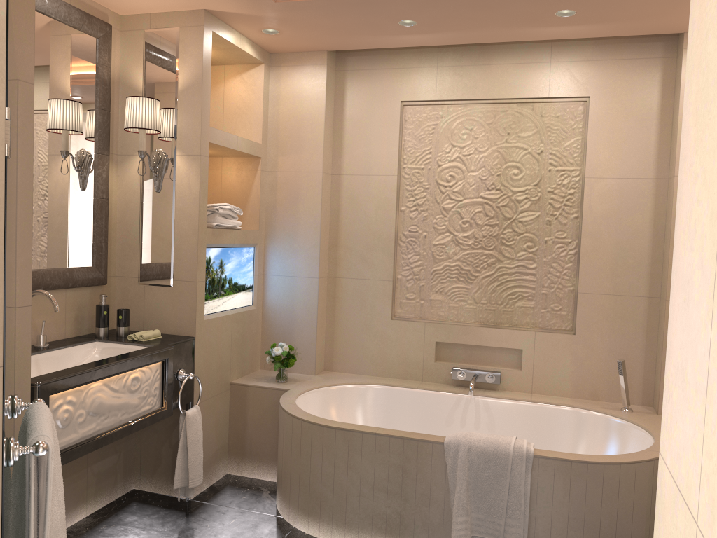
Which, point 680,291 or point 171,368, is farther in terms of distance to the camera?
point 171,368

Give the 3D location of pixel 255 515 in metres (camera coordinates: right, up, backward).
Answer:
(-0.51, -1.22, -3.07)

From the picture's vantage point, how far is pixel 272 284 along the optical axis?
387cm

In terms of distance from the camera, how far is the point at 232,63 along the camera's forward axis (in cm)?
378

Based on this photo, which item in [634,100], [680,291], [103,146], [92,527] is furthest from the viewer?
[634,100]

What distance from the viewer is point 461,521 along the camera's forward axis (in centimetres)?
253

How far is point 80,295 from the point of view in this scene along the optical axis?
10.0ft

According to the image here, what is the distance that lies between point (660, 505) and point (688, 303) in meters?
0.25

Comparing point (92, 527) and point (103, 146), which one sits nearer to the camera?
point (92, 527)

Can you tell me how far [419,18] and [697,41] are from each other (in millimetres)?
2628

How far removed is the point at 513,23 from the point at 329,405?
2.27 m

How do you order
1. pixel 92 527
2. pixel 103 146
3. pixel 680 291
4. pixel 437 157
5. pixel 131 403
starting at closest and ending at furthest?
pixel 680 291, pixel 131 403, pixel 92 527, pixel 103 146, pixel 437 157

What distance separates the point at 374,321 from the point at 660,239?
168cm

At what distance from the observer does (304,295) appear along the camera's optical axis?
3810 mm

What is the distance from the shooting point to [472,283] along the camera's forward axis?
3.68m

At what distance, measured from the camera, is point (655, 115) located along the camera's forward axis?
10.9 ft

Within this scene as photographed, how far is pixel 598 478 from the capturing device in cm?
251

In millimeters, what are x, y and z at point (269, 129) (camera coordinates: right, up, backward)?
(-551, 863, -3835)

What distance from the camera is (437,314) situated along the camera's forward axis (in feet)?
12.3

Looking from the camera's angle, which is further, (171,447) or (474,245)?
(474,245)

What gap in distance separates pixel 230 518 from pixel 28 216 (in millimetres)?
1882

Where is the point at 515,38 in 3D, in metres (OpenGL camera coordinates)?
(0.85, 1.24, -3.35)

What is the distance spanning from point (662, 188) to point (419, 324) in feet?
5.04
